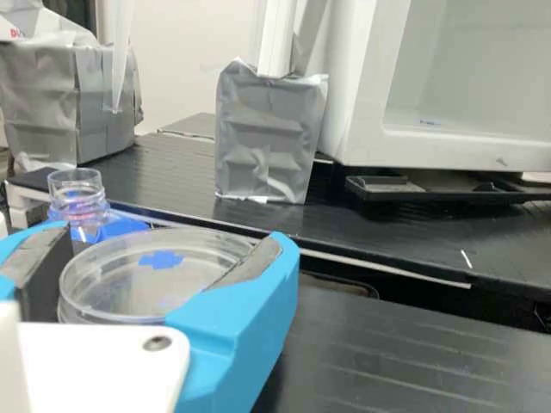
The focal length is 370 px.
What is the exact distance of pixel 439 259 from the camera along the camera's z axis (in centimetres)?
28.5

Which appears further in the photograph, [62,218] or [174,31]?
[174,31]

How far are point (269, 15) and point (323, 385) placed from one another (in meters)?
0.28

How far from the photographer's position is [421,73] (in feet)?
2.09

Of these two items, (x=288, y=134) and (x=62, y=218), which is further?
(x=288, y=134)

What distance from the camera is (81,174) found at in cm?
29.1

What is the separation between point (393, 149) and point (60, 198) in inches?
11.27

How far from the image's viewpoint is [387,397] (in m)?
0.15

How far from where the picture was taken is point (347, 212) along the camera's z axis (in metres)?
0.36

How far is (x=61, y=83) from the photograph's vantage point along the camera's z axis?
36.2cm

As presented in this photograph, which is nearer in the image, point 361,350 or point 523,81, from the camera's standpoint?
point 361,350

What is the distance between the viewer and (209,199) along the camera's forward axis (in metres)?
0.35

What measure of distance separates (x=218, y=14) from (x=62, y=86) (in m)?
0.86

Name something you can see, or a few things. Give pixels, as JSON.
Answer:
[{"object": "dish", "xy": [104, 317]}]

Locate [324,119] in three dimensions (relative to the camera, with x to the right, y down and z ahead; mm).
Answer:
(45, -88, 375)

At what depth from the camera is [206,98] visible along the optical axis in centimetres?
118.9

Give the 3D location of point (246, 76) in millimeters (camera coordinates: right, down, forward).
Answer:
(-27, -110, 318)

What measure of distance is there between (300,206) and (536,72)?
36.8 centimetres
